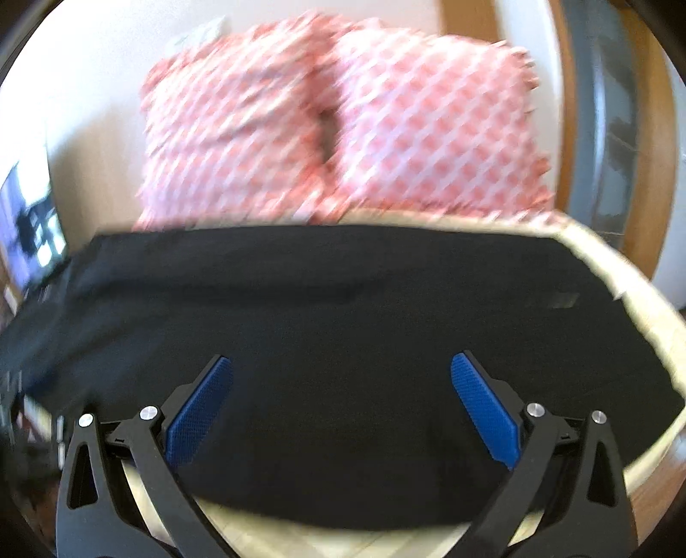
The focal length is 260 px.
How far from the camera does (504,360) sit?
0.519 feet

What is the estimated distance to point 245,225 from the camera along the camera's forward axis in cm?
42.7

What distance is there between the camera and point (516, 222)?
1.204 ft

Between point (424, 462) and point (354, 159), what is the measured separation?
0.43 m

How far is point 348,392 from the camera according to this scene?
6.06 inches

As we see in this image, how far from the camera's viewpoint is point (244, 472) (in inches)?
4.27

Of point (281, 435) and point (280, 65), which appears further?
point (280, 65)

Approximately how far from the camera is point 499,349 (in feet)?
0.55

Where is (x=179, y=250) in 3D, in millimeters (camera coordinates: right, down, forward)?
(-229, -41, 319)

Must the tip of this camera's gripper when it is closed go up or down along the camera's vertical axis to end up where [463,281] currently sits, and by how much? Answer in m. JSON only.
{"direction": "up", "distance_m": 0.035}

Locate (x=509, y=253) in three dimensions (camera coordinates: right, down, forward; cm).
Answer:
(20.2, -3.1, 27.4)

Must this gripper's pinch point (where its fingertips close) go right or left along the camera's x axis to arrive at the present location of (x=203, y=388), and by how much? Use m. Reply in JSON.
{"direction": "left", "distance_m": 0.051}

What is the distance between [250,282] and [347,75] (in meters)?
0.40

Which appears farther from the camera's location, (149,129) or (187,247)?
(149,129)

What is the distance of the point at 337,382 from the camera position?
160 millimetres

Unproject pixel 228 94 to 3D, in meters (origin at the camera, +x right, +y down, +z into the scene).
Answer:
(-0.219, -0.356, 0.382)

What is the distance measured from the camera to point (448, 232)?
1.070 feet

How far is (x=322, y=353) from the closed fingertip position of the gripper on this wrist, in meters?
0.06

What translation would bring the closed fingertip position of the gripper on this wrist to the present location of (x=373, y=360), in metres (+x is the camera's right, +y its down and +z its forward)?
(0.020, 0.019, 0.044)

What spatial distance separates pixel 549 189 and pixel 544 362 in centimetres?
62.6

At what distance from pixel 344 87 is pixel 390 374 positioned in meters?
0.47

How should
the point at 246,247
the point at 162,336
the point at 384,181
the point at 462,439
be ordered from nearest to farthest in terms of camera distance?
the point at 462,439 → the point at 162,336 → the point at 246,247 → the point at 384,181

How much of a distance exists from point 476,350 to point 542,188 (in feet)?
1.48

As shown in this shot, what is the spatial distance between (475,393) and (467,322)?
0.13 m

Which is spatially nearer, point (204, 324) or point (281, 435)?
point (281, 435)

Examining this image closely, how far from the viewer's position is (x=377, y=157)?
0.39 metres

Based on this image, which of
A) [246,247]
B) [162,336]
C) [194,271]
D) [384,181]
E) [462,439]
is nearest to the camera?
[462,439]
